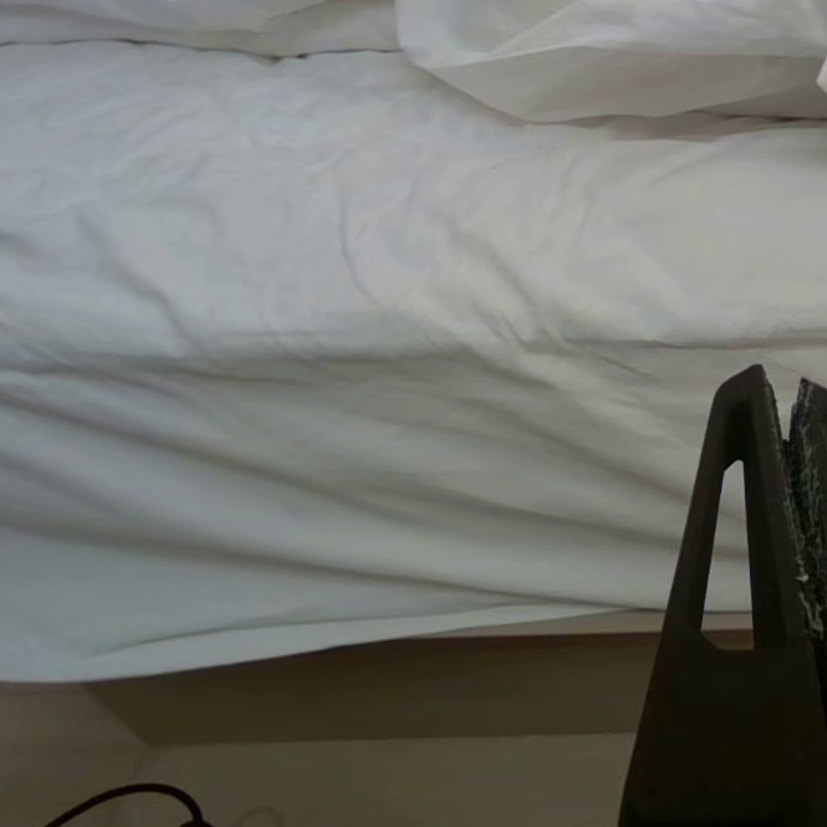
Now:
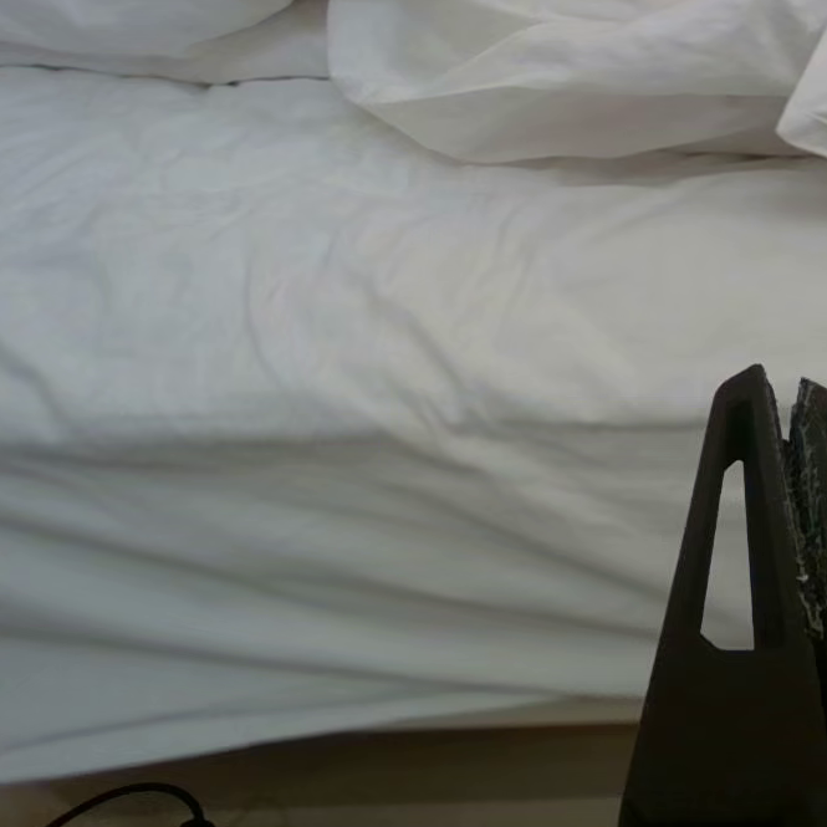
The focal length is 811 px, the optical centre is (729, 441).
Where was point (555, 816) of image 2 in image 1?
[588, 749]
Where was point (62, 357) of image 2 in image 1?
[182, 282]
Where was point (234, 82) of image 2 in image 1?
[303, 55]
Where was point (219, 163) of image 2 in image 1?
[301, 122]
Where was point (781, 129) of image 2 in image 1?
[821, 80]
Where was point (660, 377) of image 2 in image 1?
[711, 301]
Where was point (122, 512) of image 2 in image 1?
[228, 424]
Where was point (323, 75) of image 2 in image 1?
[389, 47]
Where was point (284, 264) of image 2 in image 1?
[373, 204]
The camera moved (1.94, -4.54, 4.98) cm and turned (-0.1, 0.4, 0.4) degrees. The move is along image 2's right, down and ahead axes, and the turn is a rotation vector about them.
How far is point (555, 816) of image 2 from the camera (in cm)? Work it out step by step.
Same point in image 1: (588, 749)
Lens distortion: small
Without the rotation = (588, 749) rotated by (0.1, -0.4, -0.4) degrees = (584, 749)
Parallax in y = 749 − 816 = -67 px
Pixels from centre = 749 − 441 = 308 px
Depth = (focal length × move down − pixels from centre × move ahead) ÷ parallax = (811 × (-4.54) − 308 × 4.98) ÷ (-67) = (-3681.94 − 1533.84) ÷ (-67) = -5215.78 ÷ (-67) = 77.8 cm
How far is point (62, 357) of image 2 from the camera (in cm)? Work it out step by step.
Same point in image 1: (182, 282)
Lens distortion: small
Without the rotation = (182, 282) rotated by (0.1, -0.4, -0.4) degrees = (172, 284)
Parallax in x = 172 − 62 = 110 px
Pixels from centre = 172 − 729 = -557 px
Depth = (focal length × move right − pixels from centre × move ahead) ÷ parallax = (811 × 1.94 − (-557) × 4.98) ÷ 110 = (1573.34 − (-2773.86)) ÷ 110 = 4347.2 ÷ 110 = 39.5 cm
